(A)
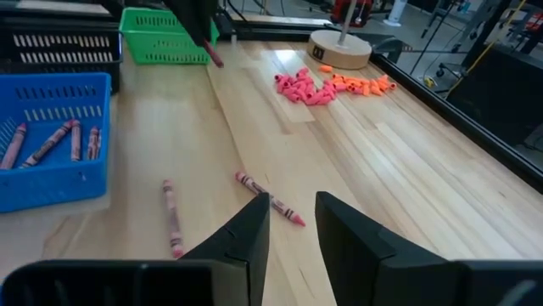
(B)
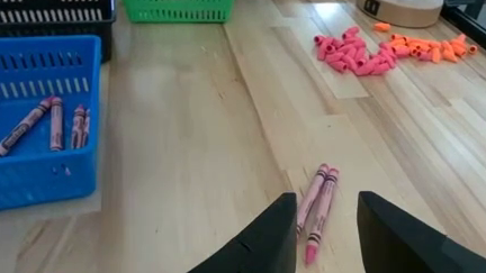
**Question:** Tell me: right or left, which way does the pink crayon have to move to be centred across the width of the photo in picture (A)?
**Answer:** Right

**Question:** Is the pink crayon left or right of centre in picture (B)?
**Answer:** Right

